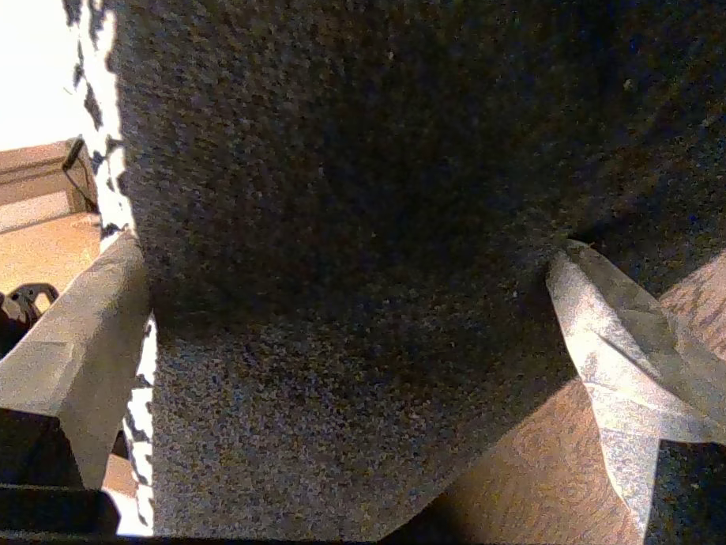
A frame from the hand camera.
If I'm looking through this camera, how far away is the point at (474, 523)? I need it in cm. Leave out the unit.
59.9

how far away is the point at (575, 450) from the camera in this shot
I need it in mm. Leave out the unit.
475

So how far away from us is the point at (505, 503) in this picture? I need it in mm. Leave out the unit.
559

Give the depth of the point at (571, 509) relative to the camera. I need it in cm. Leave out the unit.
49.7

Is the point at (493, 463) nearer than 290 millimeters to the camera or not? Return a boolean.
False

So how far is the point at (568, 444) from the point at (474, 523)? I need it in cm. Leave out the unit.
18.8

